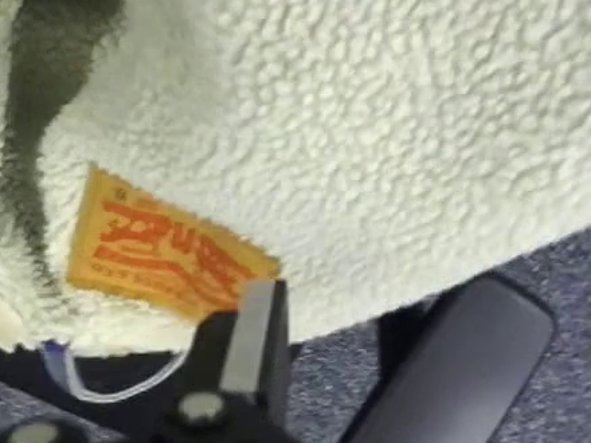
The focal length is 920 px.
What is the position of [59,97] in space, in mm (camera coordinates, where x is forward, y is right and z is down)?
(349, -88, -47)

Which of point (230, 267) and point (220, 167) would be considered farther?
point (230, 267)

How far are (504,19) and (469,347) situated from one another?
38.1cm

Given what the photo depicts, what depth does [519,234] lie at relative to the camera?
0.247 metres

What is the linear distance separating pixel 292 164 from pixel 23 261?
0.515 ft

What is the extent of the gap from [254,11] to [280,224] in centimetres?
8.2

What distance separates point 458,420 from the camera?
57.7cm

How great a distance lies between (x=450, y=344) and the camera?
565 mm

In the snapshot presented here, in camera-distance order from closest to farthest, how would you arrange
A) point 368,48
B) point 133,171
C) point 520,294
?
point 368,48
point 133,171
point 520,294

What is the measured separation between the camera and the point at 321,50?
0.228m

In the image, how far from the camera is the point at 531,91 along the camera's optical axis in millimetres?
219

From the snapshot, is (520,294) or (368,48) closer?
(368,48)

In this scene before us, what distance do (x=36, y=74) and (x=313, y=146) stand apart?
0.145 meters

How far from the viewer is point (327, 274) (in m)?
0.307

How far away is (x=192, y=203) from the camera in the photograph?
0.991 feet

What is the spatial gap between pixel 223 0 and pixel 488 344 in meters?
0.387

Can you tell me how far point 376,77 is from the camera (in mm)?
231

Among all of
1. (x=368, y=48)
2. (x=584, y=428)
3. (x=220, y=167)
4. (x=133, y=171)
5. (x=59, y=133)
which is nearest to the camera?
(x=368, y=48)

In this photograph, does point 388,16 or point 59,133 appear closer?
point 388,16

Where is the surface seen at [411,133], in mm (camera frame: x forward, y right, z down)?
(240, 31, -23)

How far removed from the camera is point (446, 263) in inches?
10.66

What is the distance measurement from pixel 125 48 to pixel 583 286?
3.605ft

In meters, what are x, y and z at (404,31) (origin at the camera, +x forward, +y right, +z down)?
(0.221, 0.027, -0.046)
